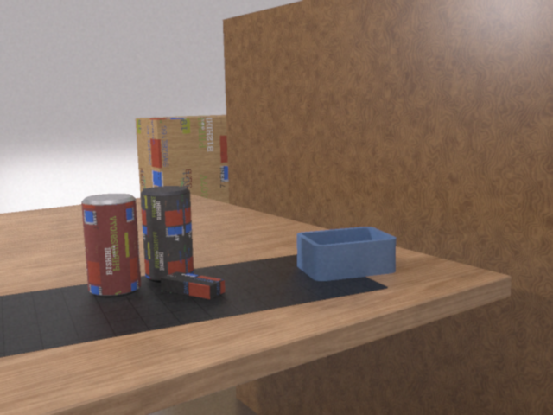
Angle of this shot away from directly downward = 80°
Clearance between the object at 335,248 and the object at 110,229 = 22.1cm
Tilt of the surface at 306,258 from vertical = 0°
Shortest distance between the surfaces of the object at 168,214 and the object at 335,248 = 14.8cm
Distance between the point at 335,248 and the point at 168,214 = 22.2cm
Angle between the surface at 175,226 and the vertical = 0°
